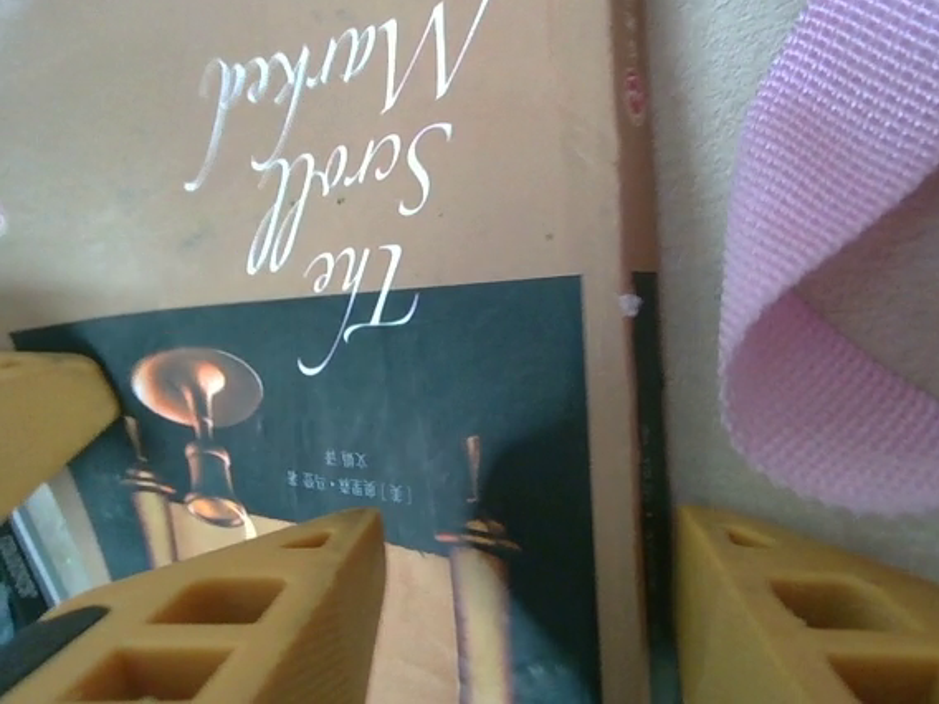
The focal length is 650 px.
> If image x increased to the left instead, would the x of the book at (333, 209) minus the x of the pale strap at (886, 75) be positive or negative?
positive
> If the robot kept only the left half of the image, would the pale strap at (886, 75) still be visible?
no
